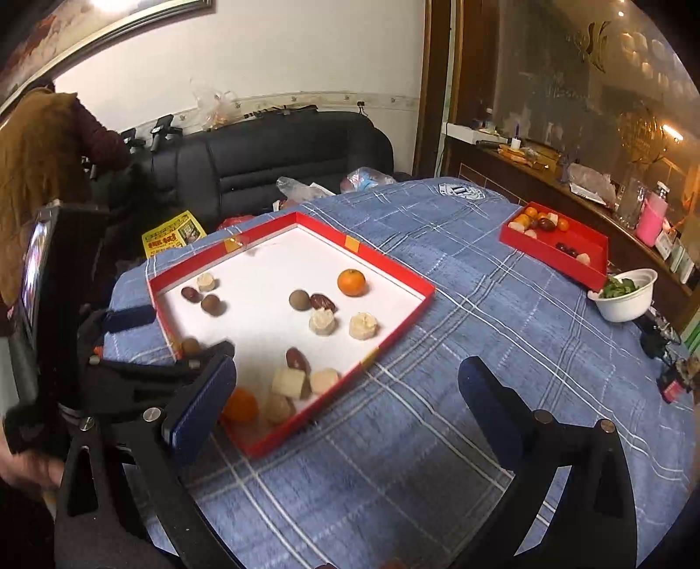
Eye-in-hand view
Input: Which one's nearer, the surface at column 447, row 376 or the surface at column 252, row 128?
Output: The surface at column 447, row 376 is nearer the lens.
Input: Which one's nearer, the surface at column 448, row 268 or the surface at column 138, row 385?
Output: The surface at column 138, row 385 is nearer the lens.
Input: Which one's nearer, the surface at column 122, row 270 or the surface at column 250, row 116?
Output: The surface at column 122, row 270 is nearer the lens.
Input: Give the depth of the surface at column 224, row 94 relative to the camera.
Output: Its depth is about 98.6 centimetres.
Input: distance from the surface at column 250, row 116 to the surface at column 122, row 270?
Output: About 95.7 centimetres, straight-line.
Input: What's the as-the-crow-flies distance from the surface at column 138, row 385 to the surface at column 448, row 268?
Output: I get 38.1 centimetres.
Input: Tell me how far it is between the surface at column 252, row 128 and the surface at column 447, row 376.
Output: About 126.9 centimetres.
